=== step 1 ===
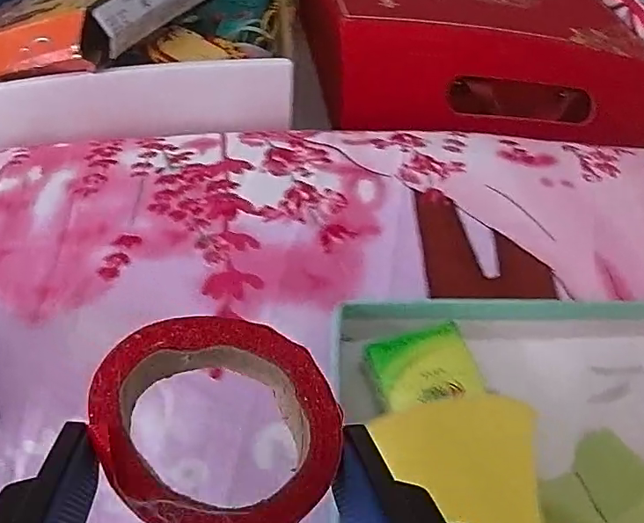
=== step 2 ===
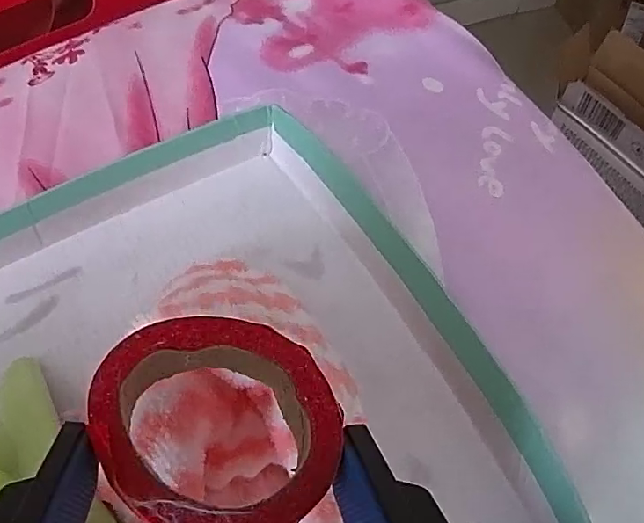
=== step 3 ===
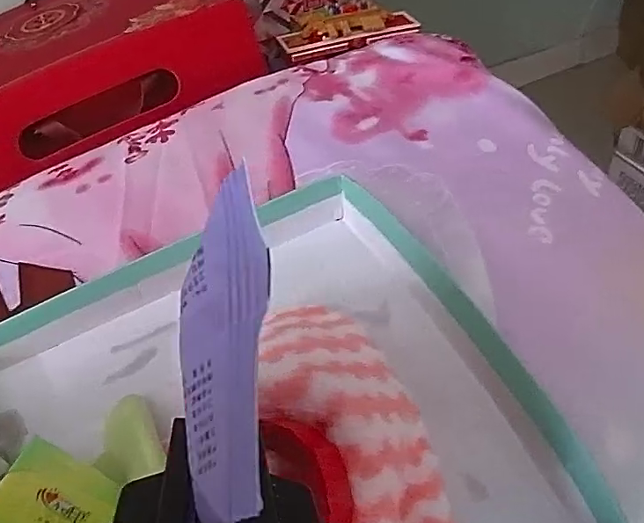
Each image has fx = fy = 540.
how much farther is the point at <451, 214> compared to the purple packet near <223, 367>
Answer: About 22.3 centimeters.
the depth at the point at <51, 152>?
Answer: It's about 42.3 centimeters away.
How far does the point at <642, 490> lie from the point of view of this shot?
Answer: About 19.9 centimeters from the camera.
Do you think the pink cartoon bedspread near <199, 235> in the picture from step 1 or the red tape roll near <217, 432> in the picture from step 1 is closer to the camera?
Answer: The closer one is the red tape roll.
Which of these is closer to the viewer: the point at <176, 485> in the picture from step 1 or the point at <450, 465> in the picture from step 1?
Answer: The point at <450, 465> in the picture from step 1, I think.
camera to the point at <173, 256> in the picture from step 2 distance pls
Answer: Maybe 23.0 centimeters.
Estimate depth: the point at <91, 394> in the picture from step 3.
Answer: Depth: 24.1 centimeters.
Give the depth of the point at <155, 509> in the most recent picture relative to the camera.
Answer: Depth: 8.0 centimeters.
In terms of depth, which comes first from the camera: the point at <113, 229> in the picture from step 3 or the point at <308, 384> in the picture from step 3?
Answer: The nearer one is the point at <308, 384> in the picture from step 3.
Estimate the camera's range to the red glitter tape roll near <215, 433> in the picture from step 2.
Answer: Its depth is about 13.6 centimeters.
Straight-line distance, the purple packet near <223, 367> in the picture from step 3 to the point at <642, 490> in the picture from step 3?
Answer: It comes to 21.9 centimeters.
